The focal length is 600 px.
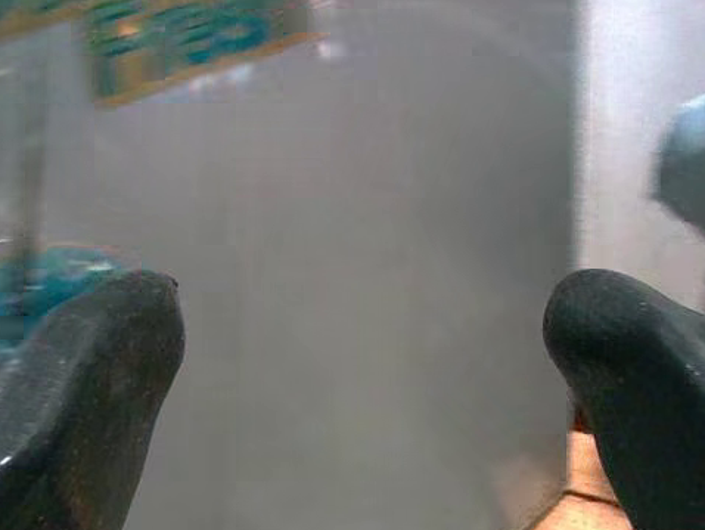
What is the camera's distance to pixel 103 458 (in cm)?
7.0

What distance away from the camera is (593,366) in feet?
0.295

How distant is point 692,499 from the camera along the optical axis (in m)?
0.069

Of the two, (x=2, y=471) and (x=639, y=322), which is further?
(x=639, y=322)

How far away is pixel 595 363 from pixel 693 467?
2.3cm

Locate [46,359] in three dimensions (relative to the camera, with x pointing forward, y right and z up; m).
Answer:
(0.065, -0.034, -0.011)

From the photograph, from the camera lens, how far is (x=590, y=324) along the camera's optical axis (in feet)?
0.295

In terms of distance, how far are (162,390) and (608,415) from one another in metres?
0.069

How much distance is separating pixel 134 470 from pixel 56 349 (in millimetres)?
29

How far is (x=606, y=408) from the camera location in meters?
0.087

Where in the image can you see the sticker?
[170, 18]

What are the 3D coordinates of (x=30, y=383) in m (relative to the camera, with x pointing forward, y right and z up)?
(0.062, -0.034, -0.013)

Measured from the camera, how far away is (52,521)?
0.195 feet

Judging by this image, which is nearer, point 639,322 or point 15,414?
point 15,414

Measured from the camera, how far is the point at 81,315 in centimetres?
7.4

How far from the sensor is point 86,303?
0.078 meters

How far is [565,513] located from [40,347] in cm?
78.0
